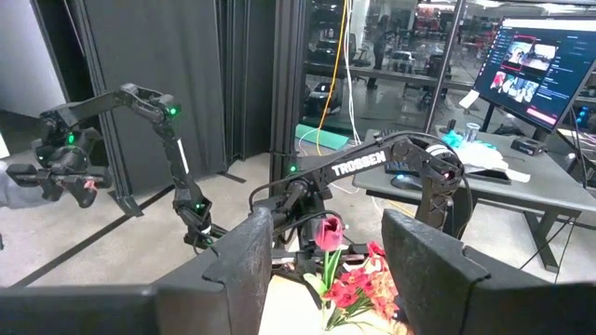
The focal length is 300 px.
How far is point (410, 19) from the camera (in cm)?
312.9
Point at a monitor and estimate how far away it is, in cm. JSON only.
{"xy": [536, 68], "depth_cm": 97.4}
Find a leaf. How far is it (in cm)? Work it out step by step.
Position in the image: (311, 278)
Opposite edges: (307, 274), (325, 293)
Size in pixels = √((325 - 307)² + (293 - 274)²) = 26 px
Physical size ≈ 4.2 cm
Depth = focal length × physical size / size in pixels = 300 × 4.2 / 26 = 48.5 cm
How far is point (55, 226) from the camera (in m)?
2.004
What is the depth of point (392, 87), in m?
3.464
